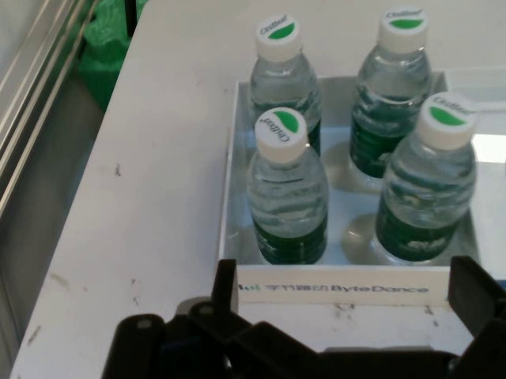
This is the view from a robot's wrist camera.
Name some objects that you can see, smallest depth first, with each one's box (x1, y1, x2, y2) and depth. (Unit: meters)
clear plastic water bottle: [373, 92, 478, 264]; 0.305 m
clear plastic water bottle: [247, 107, 328, 265]; 0.313 m
clear plastic water bottle: [349, 6, 431, 190]; 0.347 m
clear plastic water bottle: [250, 14, 322, 155]; 0.354 m
white box: [218, 69, 506, 306]; 0.356 m
green bag: [77, 0, 148, 111]; 0.727 m

